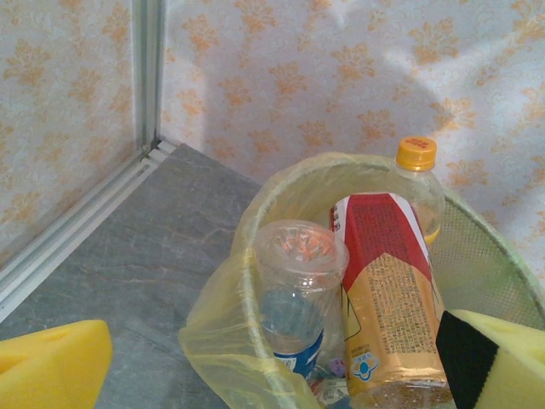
Prompt: Work out how far the yellow-green bag at x=213, y=341 is from the camera's viewpoint.
A. 36.9 centimetres B. 22.0 centimetres
Response: B

Prompt: Work out how far the orange-filled bottle at x=387, y=299 is from the camera's viewpoint.
A. 20.1 centimetres B. 9.9 centimetres C. 28.5 centimetres D. 14.1 centimetres
Response: A

Prompt: Work out how far the point at x=166, y=334 is from the camera's viewpoint.
A. 18.1 centimetres B. 44.3 centimetres C. 11.6 centimetres D. 28.3 centimetres
Response: B

Prompt: Work out how far the point at x=507, y=158 is from the camera's viewpoint.
A. 43.2 centimetres B. 24.0 centimetres C. 77.5 centimetres
Response: A

Prompt: Work out how far the point at x=289, y=202 is from the camera's viewpoint.
A. 28.6 centimetres B. 51.2 centimetres C. 16.0 centimetres D. 91.5 centimetres
Response: A

Prompt: Work out how far the point at x=219, y=220 is from the camera's viewpoint.
A. 32.1 centimetres B. 57.1 centimetres C. 18.0 centimetres
Response: B

Prompt: depth from camera for the point at x=203, y=371
A. 22.0 centimetres B. 67.0 centimetres C. 38.4 centimetres D. 12.6 centimetres
Response: A

Prompt: I'd like the distance from the camera to the point at x=14, y=89.
A. 35.5 centimetres B. 64.4 centimetres
Response: A

